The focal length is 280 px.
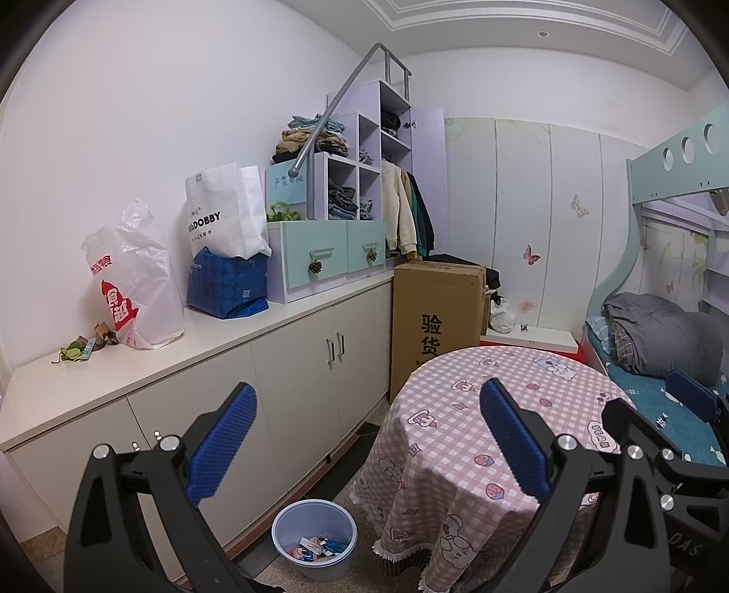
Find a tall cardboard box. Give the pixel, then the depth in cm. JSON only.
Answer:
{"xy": [433, 319], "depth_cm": 138.0}

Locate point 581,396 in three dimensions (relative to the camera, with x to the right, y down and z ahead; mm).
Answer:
(489, 208, 477)

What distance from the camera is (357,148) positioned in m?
1.232

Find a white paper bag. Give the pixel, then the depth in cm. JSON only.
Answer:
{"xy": [223, 215], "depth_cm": 77.6}

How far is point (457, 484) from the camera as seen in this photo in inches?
12.75

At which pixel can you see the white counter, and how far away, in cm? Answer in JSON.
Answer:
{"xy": [237, 338], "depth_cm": 68.2}

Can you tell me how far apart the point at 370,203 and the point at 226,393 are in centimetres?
122.9

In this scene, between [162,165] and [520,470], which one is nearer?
[520,470]

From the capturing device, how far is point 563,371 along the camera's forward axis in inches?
23.09

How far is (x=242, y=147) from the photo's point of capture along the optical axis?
1.038 m

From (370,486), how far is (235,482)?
1.432 feet

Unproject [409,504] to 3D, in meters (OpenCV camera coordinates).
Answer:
(0.076, 0.353, 0.401)

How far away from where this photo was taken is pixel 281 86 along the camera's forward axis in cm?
111.3

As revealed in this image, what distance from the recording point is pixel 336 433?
118.5 centimetres

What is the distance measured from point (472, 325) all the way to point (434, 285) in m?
0.270

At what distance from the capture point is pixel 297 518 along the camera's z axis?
68.5cm

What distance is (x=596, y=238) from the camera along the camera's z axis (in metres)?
1.392

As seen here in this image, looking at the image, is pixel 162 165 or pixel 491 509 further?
pixel 162 165

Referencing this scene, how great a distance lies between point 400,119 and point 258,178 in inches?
56.56

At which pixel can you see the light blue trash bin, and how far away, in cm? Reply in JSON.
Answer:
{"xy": [315, 543], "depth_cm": 69.4}

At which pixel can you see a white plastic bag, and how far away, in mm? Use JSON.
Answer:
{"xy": [137, 292], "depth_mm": 574}

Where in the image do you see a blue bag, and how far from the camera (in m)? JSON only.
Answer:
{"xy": [228, 283], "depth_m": 0.809}

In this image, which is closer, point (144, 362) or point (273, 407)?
point (144, 362)
